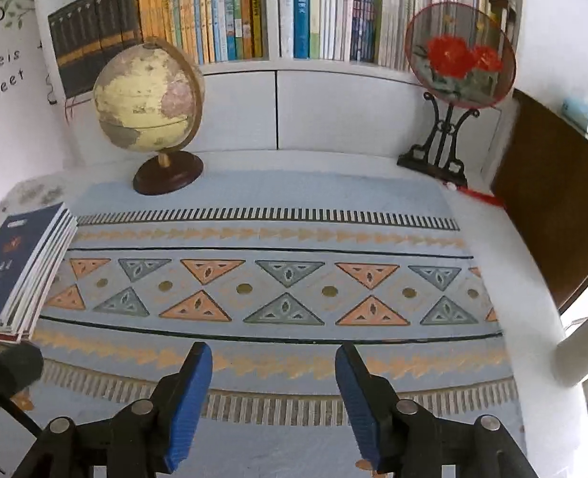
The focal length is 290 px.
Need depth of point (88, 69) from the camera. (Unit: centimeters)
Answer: Approx. 43.6 cm.
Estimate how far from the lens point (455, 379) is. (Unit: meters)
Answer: Approx. 0.253 m.
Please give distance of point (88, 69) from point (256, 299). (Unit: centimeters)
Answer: Approx. 60.8 cm.
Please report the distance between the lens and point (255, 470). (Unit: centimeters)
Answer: Approx. 19.0 cm.
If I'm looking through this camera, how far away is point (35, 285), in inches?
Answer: Approx. 11.1 in.
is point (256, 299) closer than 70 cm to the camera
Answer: Yes.
